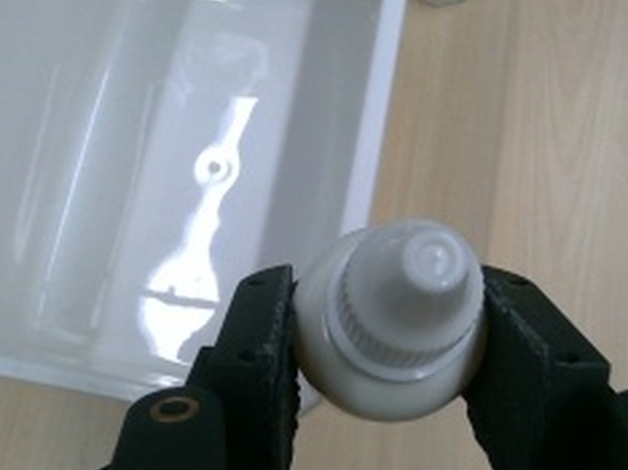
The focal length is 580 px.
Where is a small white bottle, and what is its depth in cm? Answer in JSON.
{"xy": [390, 291], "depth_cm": 7.7}
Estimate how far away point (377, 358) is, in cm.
8.5
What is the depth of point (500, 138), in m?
0.310
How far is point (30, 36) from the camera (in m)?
0.278
